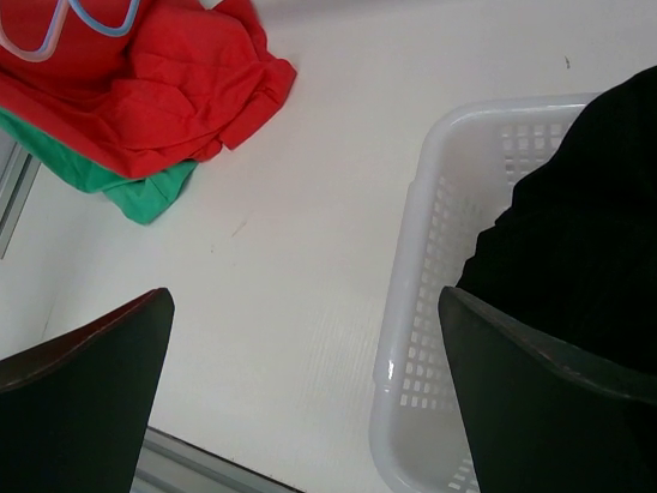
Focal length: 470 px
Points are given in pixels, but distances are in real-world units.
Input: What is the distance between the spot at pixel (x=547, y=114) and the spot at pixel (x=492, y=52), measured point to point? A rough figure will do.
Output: 18 centimeters
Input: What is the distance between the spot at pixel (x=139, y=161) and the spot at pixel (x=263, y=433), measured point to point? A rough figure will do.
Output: 34 centimeters
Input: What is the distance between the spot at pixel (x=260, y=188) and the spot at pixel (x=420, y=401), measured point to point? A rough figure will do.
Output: 31 centimeters
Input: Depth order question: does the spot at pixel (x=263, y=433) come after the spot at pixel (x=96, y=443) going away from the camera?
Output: yep
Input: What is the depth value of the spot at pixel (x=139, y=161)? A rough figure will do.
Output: 55 centimeters
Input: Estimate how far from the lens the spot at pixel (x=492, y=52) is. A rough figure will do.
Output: 46 centimeters
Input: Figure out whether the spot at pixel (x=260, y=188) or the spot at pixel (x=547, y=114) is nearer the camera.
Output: the spot at pixel (x=547, y=114)
